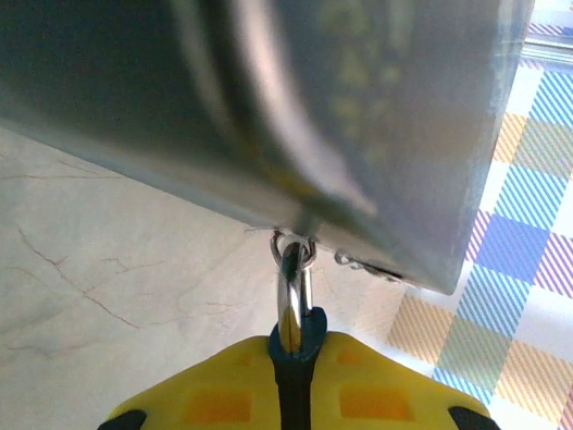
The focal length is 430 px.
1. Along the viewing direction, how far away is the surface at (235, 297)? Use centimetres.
about 19.5 centimetres
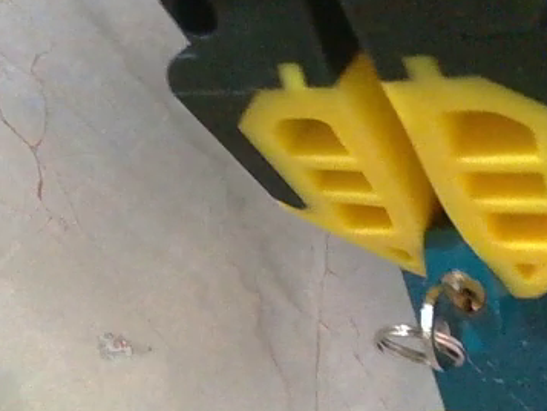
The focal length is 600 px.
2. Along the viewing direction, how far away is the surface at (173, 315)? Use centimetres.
about 13.9 centimetres
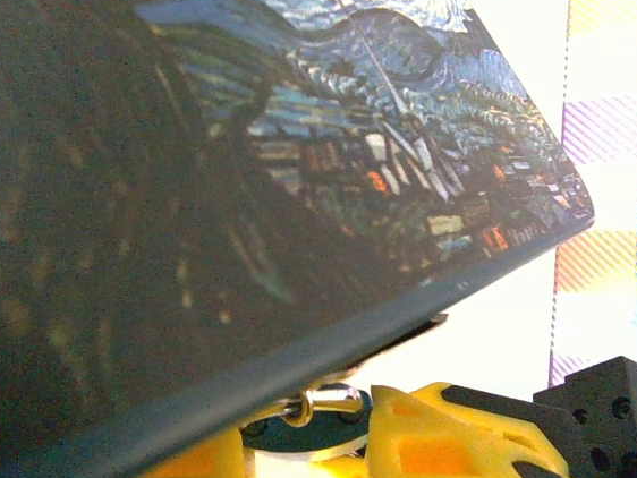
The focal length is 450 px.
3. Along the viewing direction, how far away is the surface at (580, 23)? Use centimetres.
about 61.7 centimetres
